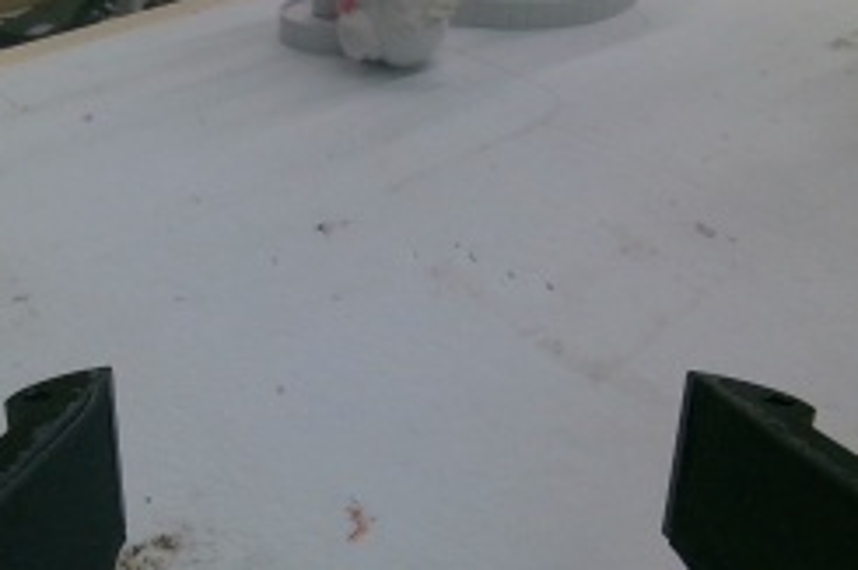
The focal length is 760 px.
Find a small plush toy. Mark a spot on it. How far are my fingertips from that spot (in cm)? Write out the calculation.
Where the fingertips would meet: at (387, 427), depth ≈ 11.4 cm
Small plush toy: at (397, 1), depth ≈ 37.1 cm
Ahead = object depth − fingertip depth = 37.1 − 11.4 = 25.7 cm
Right of the fingertips ≈ 2.7 cm
Down from the fingertips ≈ -19.2 cm
Straight-line distance = √(ahead² + right² + down²) = √(25.7² + 2.7² + (-19.2)²) = 32.2 cm
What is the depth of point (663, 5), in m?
0.464
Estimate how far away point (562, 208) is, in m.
0.302
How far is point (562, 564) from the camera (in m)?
0.187
